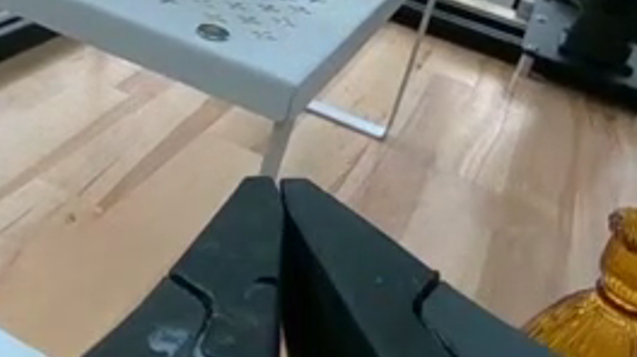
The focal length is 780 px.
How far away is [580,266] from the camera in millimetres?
479

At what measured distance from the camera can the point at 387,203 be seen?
477 millimetres

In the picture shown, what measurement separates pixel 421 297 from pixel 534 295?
381 millimetres

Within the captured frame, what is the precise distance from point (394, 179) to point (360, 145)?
0.132 feet

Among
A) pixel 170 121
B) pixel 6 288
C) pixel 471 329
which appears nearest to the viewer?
pixel 471 329

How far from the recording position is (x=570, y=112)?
2.262 feet

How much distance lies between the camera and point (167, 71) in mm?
213

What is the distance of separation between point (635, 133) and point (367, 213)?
325 millimetres

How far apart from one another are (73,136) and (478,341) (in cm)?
40.9

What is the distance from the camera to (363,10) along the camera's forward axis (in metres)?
0.27

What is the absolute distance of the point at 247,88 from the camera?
0.21 m

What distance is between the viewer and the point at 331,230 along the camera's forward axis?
3.50 inches

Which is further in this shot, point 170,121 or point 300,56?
point 170,121

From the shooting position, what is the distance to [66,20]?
0.714ft

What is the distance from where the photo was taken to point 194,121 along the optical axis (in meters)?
0.50

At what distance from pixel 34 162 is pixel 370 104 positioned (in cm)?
26.8

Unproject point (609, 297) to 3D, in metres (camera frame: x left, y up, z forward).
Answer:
(-0.117, -0.047, 0.347)

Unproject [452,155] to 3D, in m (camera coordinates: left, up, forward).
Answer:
(-0.089, 0.017, 0.555)

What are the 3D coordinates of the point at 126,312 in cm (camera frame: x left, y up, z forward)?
(8.4, -5.8, 33.8)

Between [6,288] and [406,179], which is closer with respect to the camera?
[6,288]

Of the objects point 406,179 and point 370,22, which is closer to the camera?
point 370,22

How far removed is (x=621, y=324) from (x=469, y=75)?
1.265 feet

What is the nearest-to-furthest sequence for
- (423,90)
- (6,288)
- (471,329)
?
(471,329)
(6,288)
(423,90)
